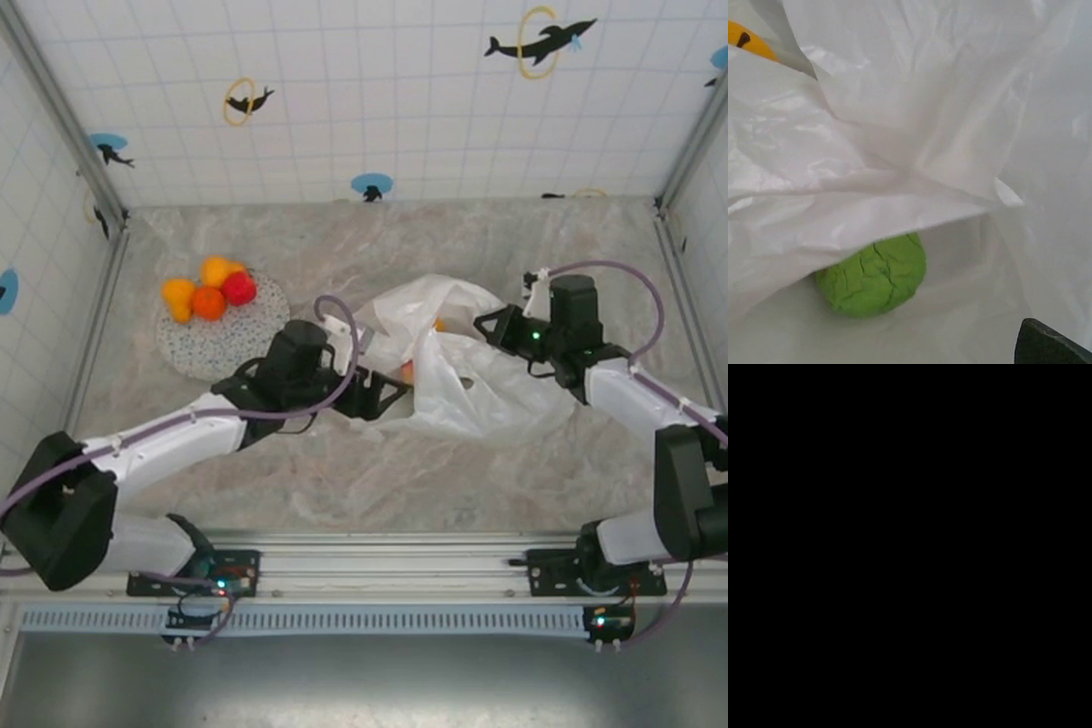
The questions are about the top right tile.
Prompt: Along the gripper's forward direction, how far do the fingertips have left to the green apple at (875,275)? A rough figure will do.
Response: 4 inches

